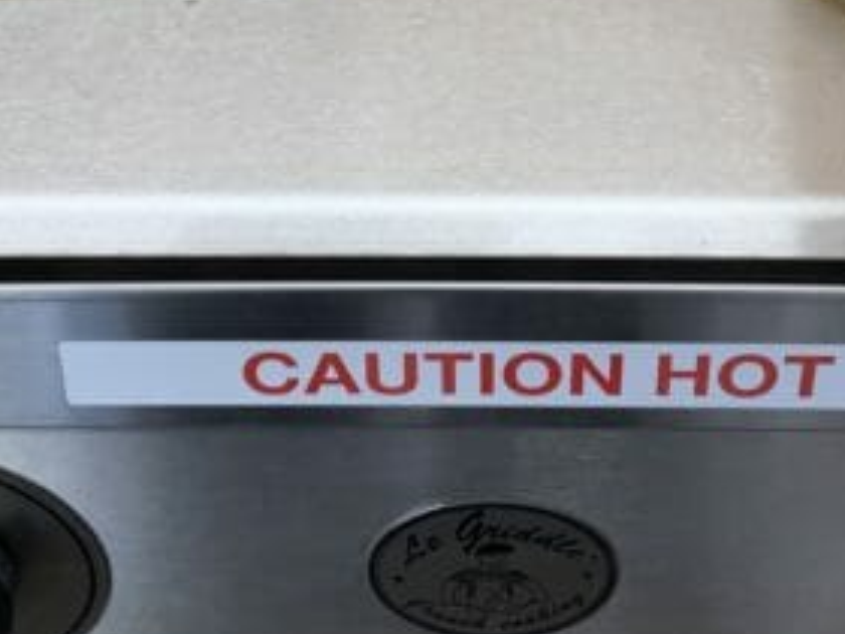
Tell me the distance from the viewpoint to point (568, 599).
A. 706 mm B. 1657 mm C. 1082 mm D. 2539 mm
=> A. 706 mm
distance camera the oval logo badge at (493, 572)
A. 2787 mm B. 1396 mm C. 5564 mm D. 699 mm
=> D. 699 mm
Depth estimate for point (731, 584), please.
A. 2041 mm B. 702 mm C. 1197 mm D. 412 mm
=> B. 702 mm
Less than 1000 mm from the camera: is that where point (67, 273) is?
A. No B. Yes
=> B. Yes
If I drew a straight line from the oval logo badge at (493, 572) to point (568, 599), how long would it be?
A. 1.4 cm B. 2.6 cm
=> B. 2.6 cm
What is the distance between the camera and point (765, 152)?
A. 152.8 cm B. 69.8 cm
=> B. 69.8 cm
